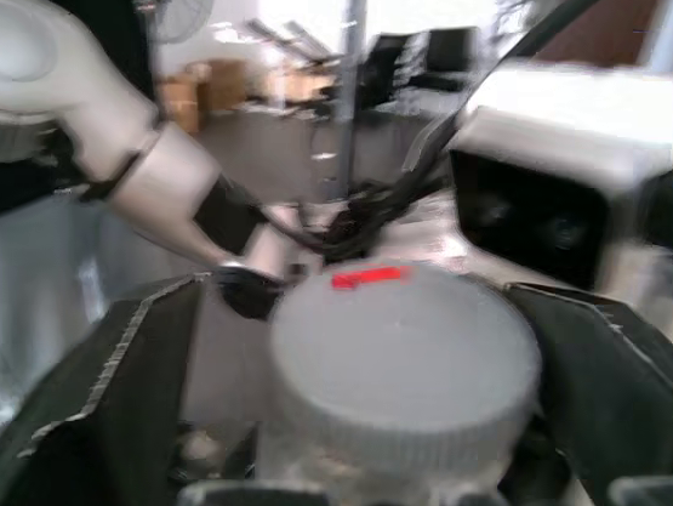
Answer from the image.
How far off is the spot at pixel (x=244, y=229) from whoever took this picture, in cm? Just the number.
28.4
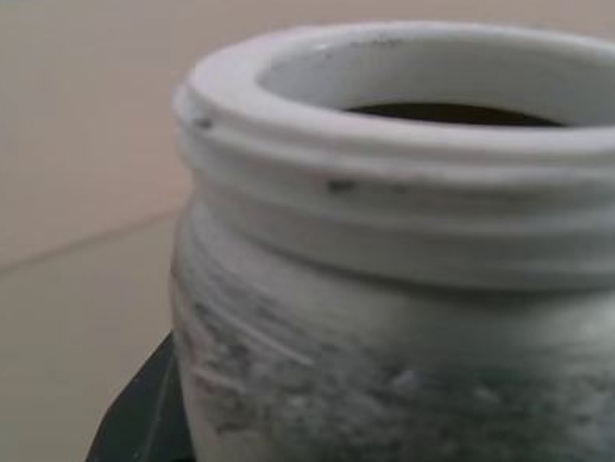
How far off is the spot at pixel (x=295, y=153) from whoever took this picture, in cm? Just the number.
6.6
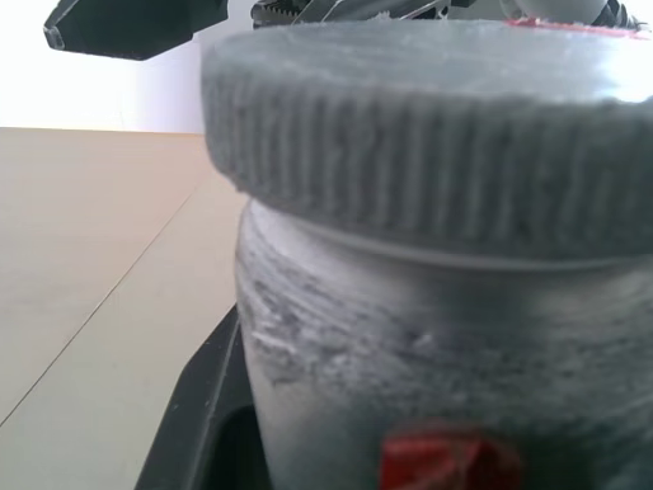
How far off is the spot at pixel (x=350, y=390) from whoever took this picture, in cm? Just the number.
6.1
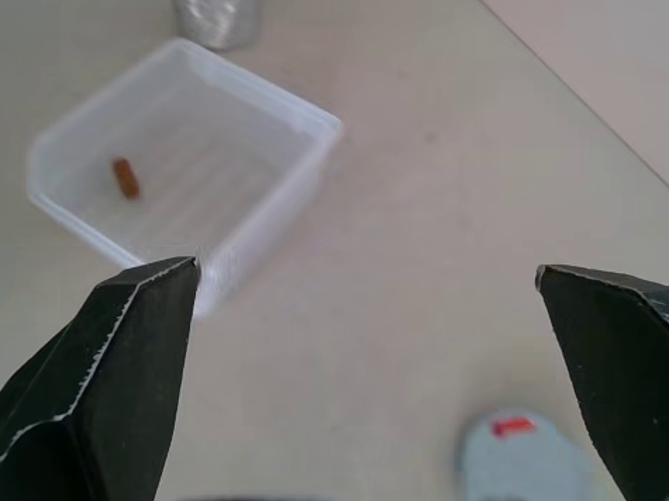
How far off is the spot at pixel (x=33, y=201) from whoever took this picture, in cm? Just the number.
26.3
